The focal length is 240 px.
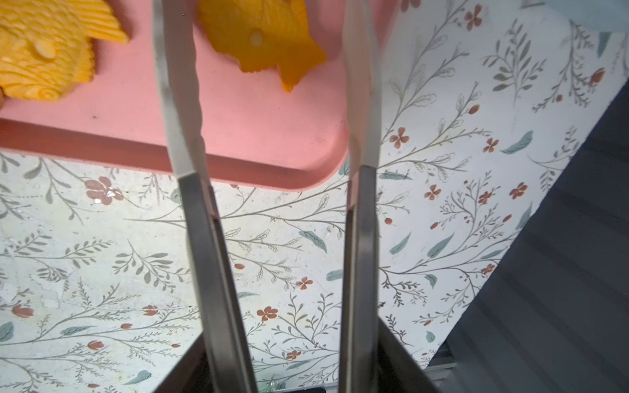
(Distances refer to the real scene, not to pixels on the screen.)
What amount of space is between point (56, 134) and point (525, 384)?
49.3 cm

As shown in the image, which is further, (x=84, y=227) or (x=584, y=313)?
(x=584, y=313)

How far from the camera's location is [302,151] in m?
0.160

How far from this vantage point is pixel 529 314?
0.314 meters

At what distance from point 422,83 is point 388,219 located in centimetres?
10.1

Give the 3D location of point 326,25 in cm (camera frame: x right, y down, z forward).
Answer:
(0.6, -8.5, 13.0)

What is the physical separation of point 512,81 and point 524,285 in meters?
0.256

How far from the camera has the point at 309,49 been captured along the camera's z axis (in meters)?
0.123

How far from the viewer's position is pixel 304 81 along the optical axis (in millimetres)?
139

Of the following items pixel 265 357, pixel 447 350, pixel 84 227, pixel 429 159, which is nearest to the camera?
pixel 84 227

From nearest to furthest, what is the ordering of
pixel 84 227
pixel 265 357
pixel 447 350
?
pixel 84 227
pixel 265 357
pixel 447 350

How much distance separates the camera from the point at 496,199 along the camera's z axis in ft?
0.775

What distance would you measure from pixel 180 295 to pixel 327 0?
216 millimetres

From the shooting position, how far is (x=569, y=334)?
10.98 inches

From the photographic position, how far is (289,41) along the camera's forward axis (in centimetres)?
11.7

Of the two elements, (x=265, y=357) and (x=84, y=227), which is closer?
(x=84, y=227)

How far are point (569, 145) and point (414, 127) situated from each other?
0.525 ft

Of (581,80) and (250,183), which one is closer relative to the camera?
(250,183)

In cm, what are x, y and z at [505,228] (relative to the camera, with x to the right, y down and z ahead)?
(19.4, 3.0, 26.2)

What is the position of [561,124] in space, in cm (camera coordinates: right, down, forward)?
(20.2, -5.5, 21.2)

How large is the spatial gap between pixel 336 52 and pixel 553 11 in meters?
0.146

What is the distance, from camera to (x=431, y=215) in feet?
0.734

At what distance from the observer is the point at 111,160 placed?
0.121 meters
